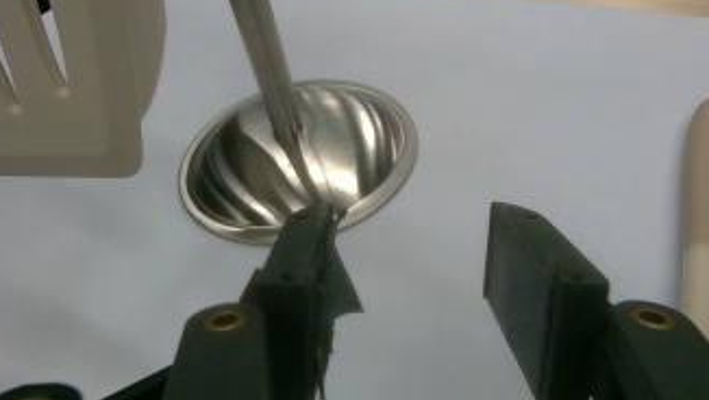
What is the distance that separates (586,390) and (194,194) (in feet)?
0.809

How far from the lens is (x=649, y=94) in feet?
0.923

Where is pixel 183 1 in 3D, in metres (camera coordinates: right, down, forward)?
(-0.170, -0.199, 0.479)

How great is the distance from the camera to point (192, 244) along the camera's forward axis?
261mm

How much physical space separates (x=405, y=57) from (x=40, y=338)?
28.4cm

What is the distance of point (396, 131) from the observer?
0.290 metres

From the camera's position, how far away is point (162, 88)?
14.75 inches

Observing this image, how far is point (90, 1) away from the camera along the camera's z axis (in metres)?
0.112

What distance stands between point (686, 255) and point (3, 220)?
0.376 m

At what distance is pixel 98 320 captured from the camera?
0.238m

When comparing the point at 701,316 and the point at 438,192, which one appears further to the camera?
the point at 438,192

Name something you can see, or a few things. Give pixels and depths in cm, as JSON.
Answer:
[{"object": "handle", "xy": [707, 209], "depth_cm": 20.5}]

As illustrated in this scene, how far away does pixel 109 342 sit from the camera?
0.228 m

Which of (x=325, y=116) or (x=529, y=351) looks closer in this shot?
(x=529, y=351)

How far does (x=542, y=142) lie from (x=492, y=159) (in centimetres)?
3.1

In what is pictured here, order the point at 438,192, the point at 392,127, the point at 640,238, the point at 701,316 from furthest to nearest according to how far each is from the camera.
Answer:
the point at 392,127, the point at 438,192, the point at 640,238, the point at 701,316

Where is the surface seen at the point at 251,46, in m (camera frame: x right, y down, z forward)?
(-0.050, -0.074, 0.231)

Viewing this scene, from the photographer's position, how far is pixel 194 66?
0.391 meters
